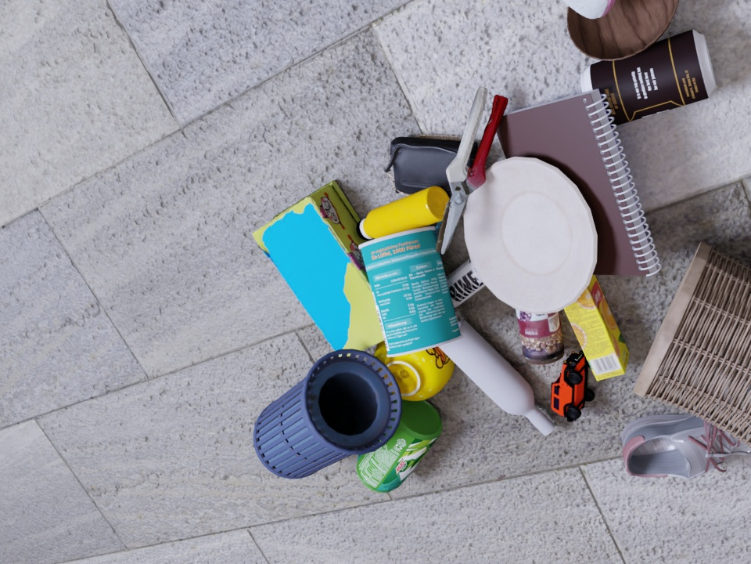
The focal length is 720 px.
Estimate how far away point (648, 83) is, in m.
0.729
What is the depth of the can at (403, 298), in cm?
91.1
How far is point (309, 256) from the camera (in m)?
0.948
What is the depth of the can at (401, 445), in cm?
107.9
